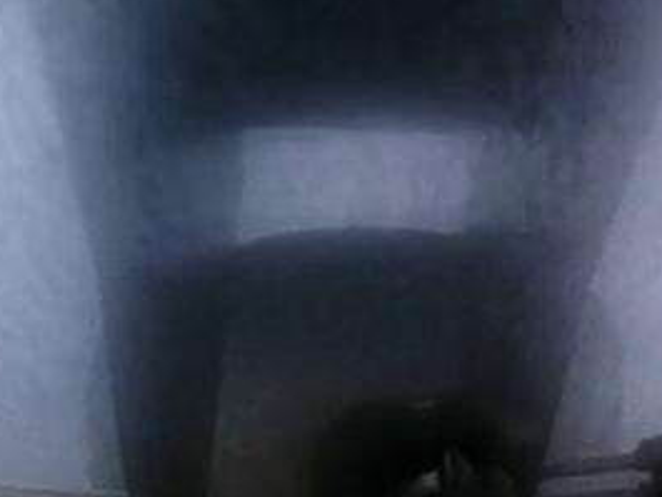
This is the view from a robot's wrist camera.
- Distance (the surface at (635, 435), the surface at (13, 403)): 5.6 centimetres
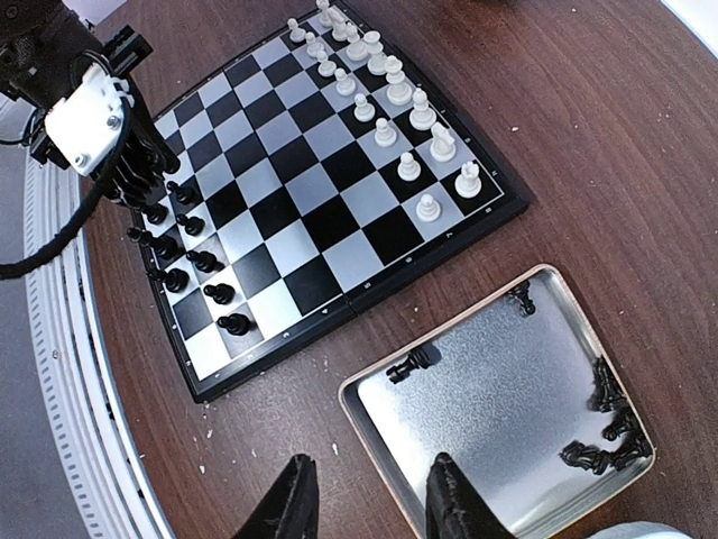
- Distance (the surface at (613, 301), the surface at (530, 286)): 6.5 centimetres
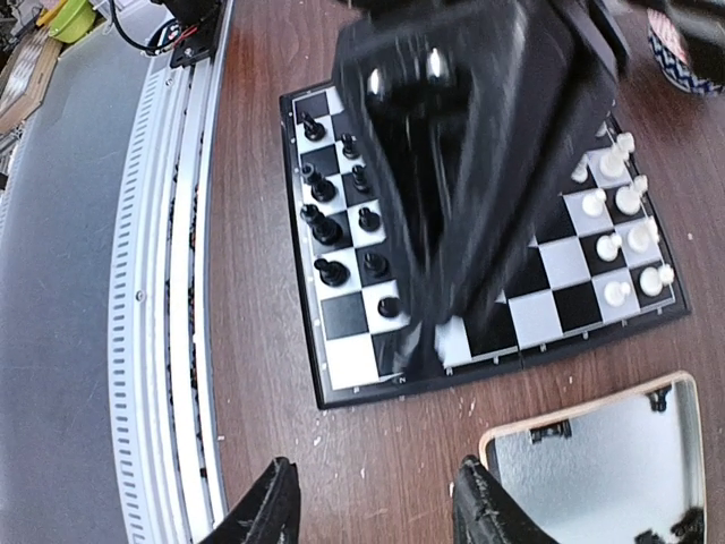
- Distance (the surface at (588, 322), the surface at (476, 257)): 19.6 centimetres
